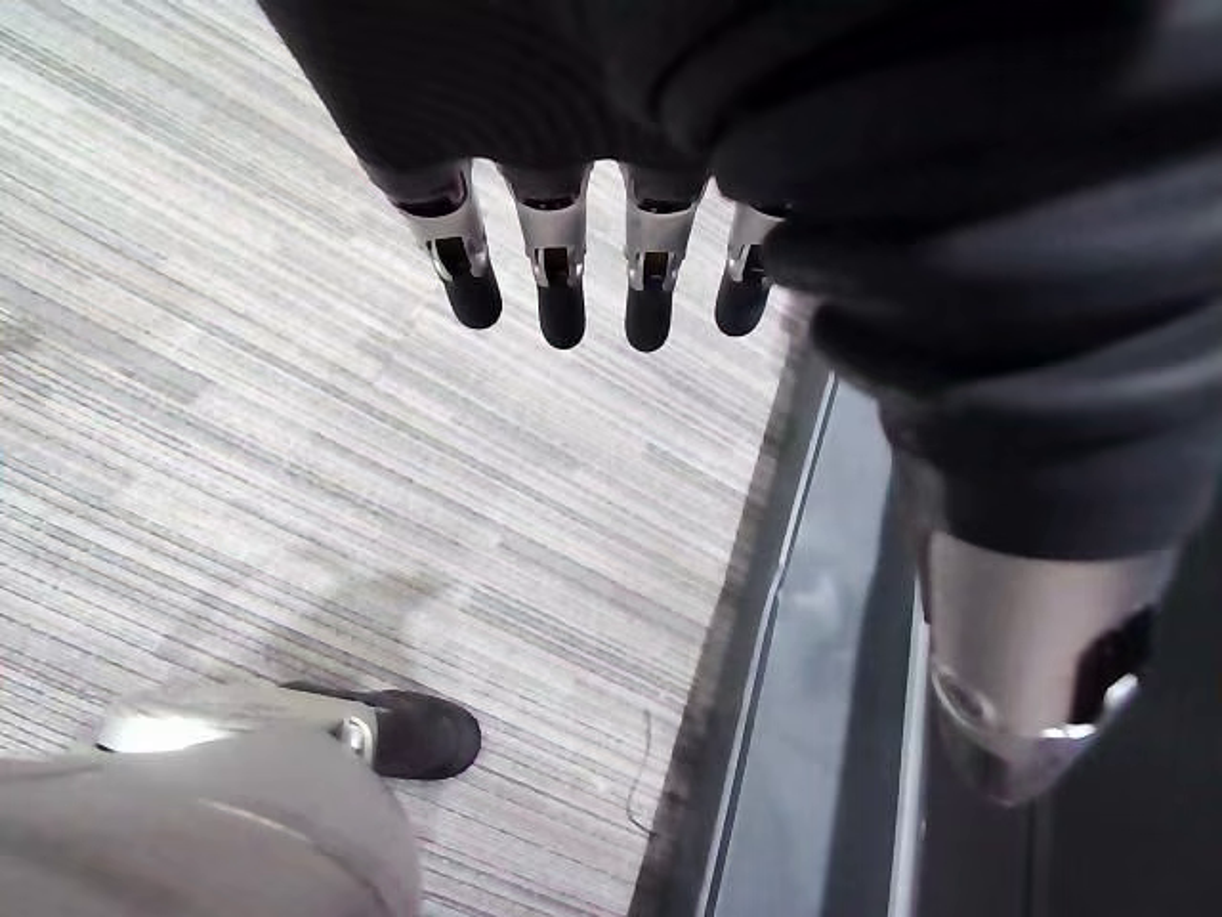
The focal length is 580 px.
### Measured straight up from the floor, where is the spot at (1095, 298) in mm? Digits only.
593

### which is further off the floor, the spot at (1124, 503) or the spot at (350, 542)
spot at (1124, 503)

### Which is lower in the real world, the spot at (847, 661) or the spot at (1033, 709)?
spot at (847, 661)

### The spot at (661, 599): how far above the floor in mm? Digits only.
0

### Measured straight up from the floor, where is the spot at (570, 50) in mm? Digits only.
568

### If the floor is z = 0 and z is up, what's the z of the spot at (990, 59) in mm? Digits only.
599

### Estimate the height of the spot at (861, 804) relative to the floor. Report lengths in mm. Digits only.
138

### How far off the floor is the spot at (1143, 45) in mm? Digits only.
605

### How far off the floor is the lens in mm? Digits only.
618

